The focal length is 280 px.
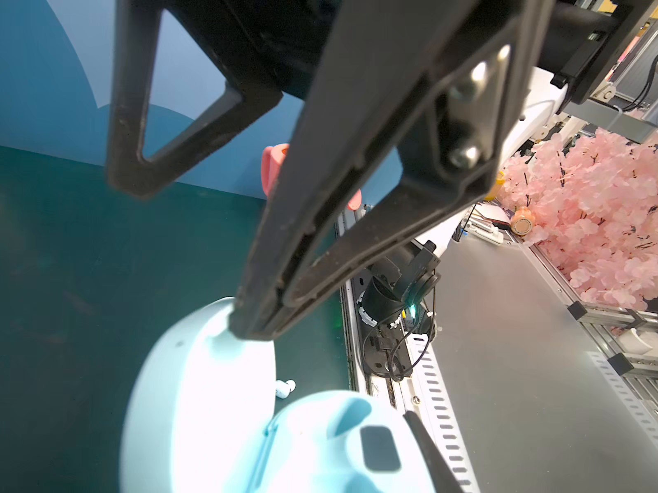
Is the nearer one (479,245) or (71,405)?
(71,405)

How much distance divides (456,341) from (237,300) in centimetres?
45.5

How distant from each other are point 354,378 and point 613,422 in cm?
43.9

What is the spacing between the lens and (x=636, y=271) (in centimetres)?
61.5

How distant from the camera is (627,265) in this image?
2.057 ft

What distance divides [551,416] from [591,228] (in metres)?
0.523

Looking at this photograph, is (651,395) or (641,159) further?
(641,159)

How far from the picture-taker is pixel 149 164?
98mm

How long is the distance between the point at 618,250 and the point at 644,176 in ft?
0.524

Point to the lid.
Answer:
(197, 383)

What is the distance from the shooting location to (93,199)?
1.441 ft

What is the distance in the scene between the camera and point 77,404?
0.252 metres

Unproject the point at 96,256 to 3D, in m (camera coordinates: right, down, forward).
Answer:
(-0.305, 0.013, 0.369)

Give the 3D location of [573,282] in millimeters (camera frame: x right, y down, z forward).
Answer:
(633, 88, 697)

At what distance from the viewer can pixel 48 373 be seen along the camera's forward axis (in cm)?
26.3

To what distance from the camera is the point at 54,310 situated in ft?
1.005

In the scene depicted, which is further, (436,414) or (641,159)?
(641,159)

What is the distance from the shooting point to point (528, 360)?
453 mm
